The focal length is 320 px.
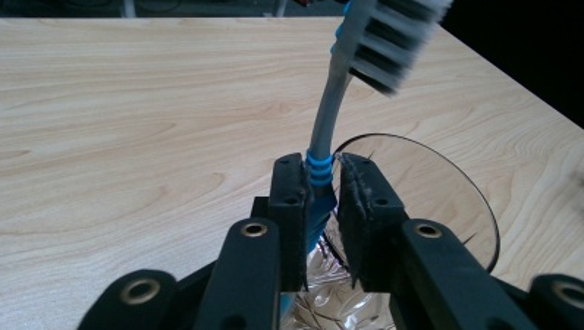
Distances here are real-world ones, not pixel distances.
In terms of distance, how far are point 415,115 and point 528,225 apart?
154 millimetres

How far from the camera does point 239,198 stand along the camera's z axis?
233mm

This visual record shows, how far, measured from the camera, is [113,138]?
0.238 m

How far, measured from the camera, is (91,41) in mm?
304

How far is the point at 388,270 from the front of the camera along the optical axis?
7.9 cm

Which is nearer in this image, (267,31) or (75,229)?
(75,229)

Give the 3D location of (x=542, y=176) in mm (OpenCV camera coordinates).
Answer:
(274, 13, 347)

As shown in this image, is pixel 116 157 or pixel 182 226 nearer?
pixel 182 226

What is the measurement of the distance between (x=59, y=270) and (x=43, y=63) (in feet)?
0.637

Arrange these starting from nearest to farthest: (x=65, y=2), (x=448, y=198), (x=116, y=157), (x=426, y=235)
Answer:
(x=426, y=235)
(x=448, y=198)
(x=116, y=157)
(x=65, y=2)

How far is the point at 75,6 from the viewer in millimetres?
1456

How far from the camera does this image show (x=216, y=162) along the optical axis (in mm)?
249

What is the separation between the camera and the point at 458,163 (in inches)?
12.77

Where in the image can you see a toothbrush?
[330,103]

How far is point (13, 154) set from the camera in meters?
0.209

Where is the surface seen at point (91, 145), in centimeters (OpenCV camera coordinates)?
(-14.5, -1.4, 22.9)

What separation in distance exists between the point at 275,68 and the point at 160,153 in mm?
172

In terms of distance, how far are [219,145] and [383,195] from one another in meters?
0.198
